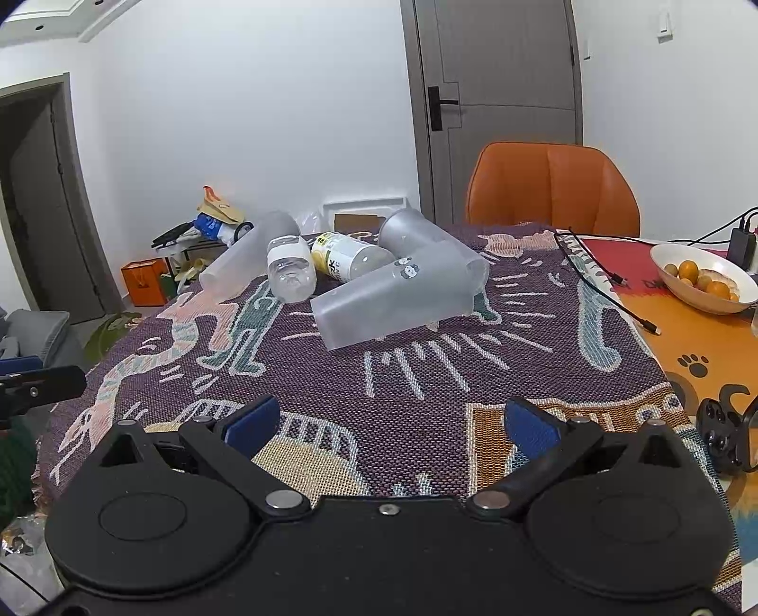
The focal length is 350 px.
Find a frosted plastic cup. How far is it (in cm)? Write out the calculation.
Location: (425, 287)
Opposite edges: (314, 314), (469, 274)
Apparent size = √((469 − 314)² + (314 − 274)²) = 160 px
Actual size ≈ 14.9 cm
Distance = focal length × actual size ÷ apparent size = 350 × 14.9 ÷ 160 = 32.6 cm
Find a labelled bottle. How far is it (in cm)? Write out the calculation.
Location: (290, 264)
Opposite edges: (267, 274), (313, 264)
Apparent size = √((313 − 267)² + (274 − 264)²) = 47 px
Actual size ≈ 5.9 cm
Distance = focal length × actual size ÷ apparent size = 350 × 5.9 ÷ 47 = 43.9 cm
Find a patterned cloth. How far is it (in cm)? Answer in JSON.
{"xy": [401, 413], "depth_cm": 26.6}
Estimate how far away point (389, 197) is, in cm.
176.0
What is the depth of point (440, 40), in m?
1.292
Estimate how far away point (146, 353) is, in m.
0.373
